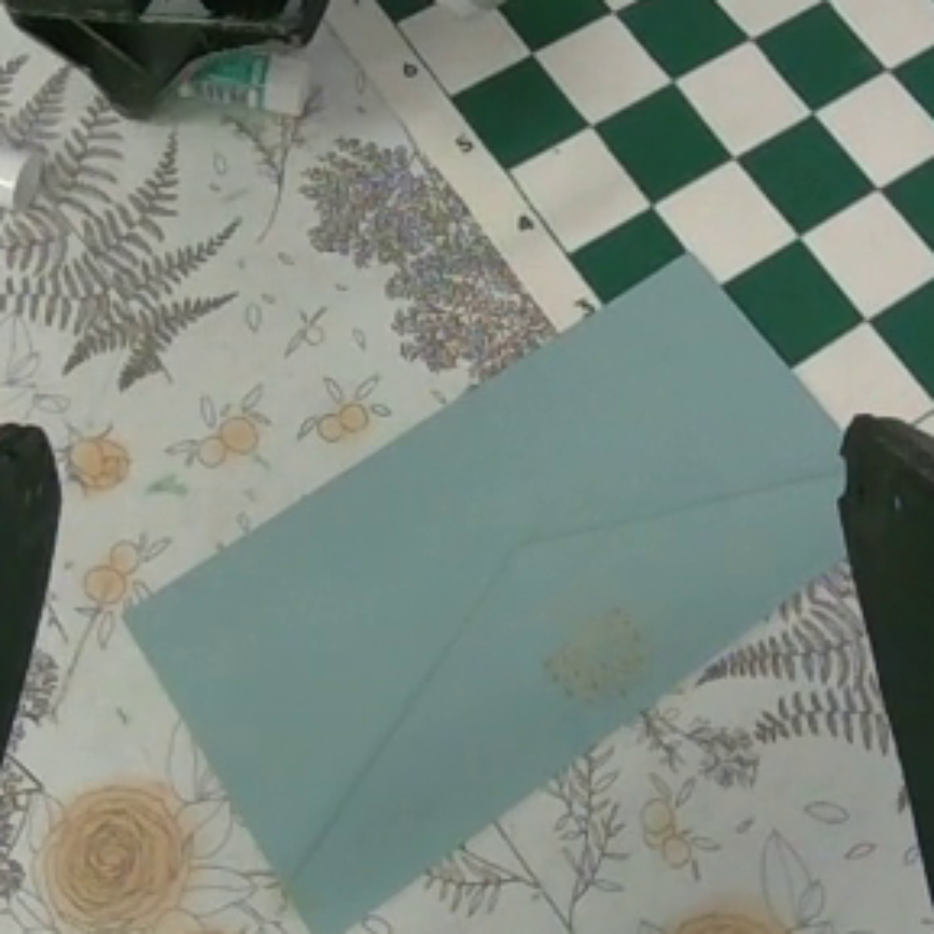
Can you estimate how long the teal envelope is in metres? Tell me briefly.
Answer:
I'd say 0.218 m.
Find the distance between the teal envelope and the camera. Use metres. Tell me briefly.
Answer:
Looks like 0.422 m.
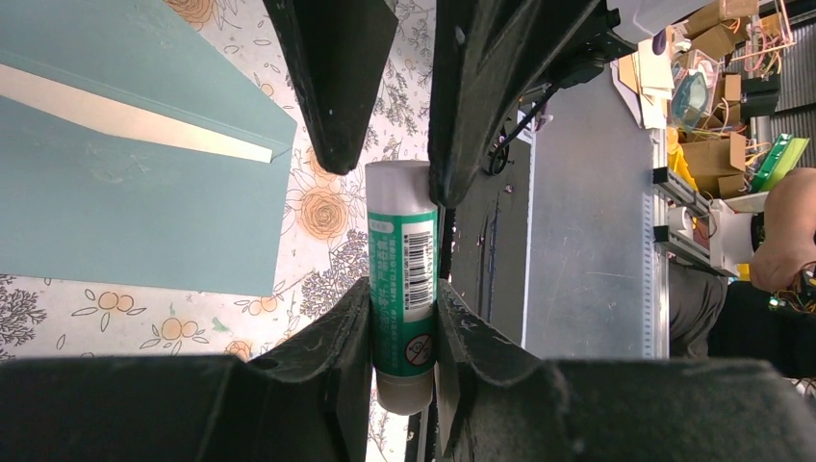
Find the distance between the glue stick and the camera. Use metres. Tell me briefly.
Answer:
Looks like 0.108 m.
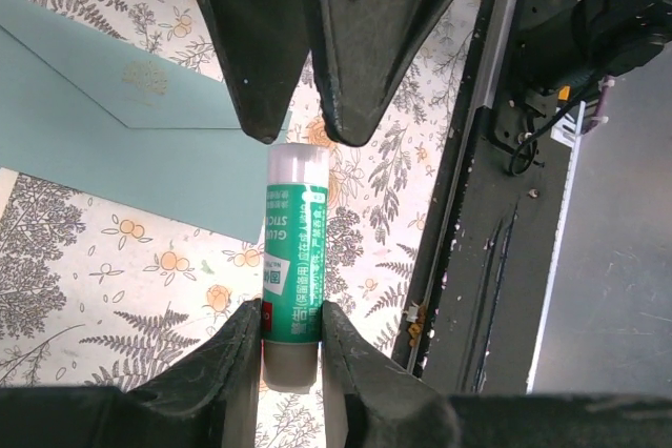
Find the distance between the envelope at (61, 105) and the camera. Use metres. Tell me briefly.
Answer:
Looks like 0.298 m.
